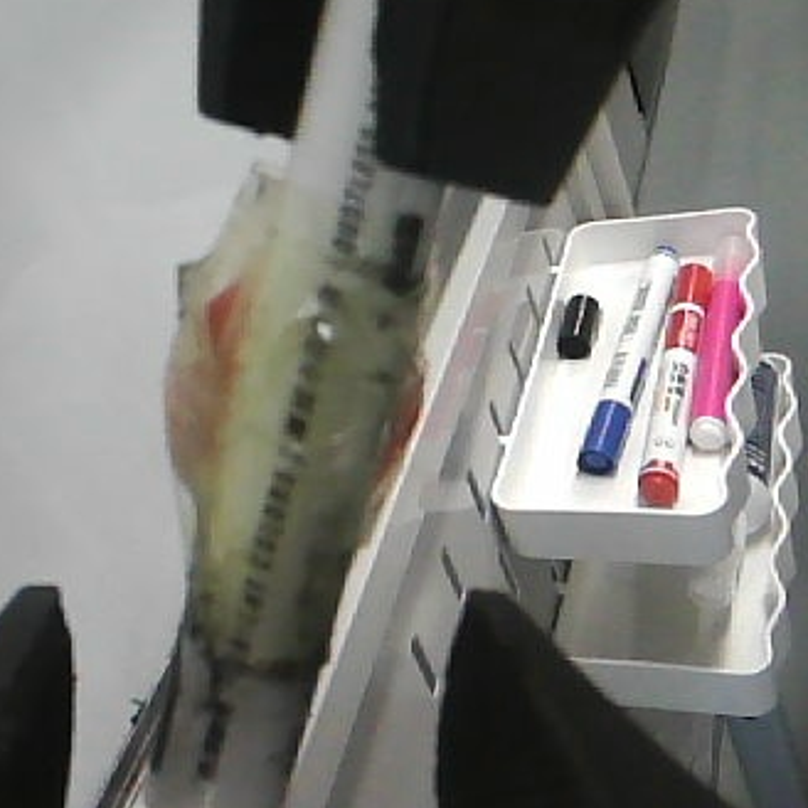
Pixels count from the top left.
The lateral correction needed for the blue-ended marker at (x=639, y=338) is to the right.
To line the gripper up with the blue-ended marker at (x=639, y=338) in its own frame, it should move 170 mm right and 118 mm down.
